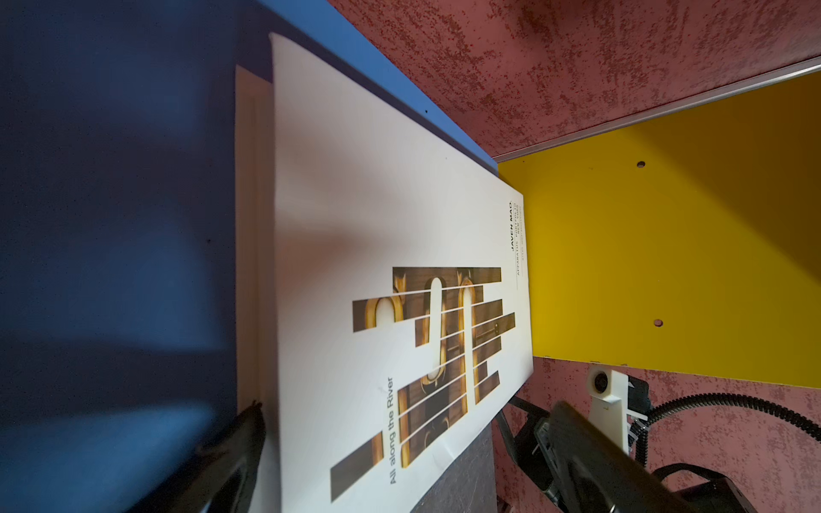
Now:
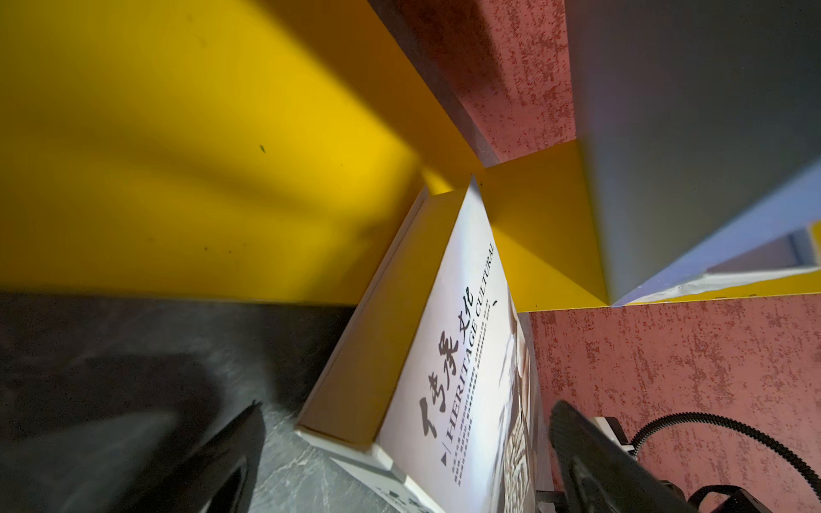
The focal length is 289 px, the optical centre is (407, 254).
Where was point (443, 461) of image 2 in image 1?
out of view
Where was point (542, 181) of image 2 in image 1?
hidden
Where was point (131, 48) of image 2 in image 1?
out of view
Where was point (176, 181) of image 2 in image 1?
out of view
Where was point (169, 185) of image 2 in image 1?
out of view
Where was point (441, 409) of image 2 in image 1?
out of view
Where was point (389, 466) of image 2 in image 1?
out of view
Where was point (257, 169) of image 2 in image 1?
out of view
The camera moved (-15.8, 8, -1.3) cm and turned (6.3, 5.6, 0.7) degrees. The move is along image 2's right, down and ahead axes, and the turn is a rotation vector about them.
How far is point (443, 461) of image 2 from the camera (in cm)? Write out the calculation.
Same point in image 1: out of view, so can't triangulate
Depth ≈ 13.0 cm
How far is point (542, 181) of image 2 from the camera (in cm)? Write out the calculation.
Same point in image 1: hidden, so can't triangulate
Depth ≈ 37.8 cm
